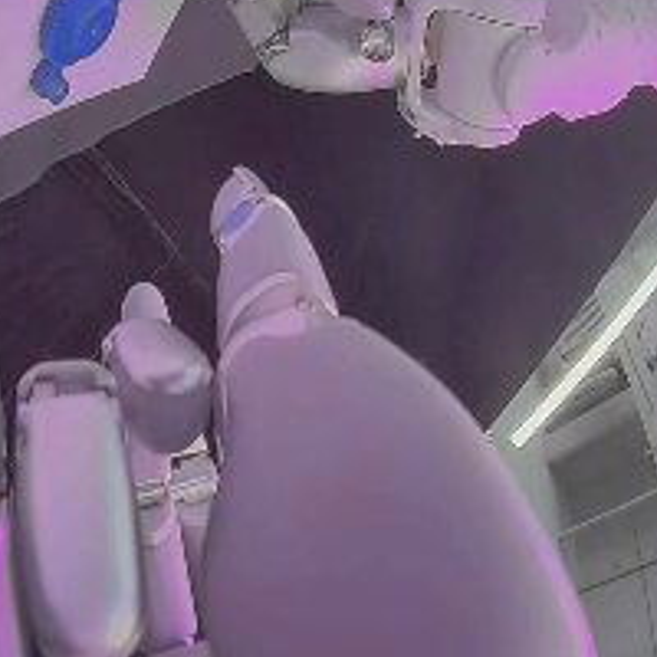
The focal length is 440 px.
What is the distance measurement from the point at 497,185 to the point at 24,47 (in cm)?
116.6

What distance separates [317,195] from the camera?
1.133m

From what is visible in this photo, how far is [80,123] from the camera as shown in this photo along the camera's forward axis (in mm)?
334

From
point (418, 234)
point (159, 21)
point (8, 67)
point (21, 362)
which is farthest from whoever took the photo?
point (418, 234)

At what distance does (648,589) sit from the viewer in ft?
6.907

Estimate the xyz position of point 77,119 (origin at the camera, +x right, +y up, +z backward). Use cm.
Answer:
(-21.0, 14.8, -32.4)

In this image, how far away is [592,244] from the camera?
1.223 metres

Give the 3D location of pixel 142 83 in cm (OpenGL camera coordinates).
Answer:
(-18.3, 20.4, -40.0)

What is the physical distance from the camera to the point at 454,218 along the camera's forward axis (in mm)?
1183

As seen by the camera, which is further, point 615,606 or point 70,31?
point 615,606

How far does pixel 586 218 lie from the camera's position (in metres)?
1.201

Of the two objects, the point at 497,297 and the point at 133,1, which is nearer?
the point at 133,1

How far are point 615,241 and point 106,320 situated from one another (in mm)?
1403

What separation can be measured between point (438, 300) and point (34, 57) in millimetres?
1152

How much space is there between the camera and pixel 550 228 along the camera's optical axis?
3.941 ft

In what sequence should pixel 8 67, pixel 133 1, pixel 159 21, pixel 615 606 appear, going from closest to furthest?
1. pixel 8 67
2. pixel 133 1
3. pixel 159 21
4. pixel 615 606

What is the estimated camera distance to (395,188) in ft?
3.760

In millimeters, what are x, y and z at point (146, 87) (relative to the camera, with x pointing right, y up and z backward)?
(-187, 208, -416)

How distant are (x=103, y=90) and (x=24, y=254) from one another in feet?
1.563

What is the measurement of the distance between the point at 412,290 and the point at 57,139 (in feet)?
3.405

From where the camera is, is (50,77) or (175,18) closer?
(50,77)

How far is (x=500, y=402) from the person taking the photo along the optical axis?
1.339 m

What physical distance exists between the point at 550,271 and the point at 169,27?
119.2cm
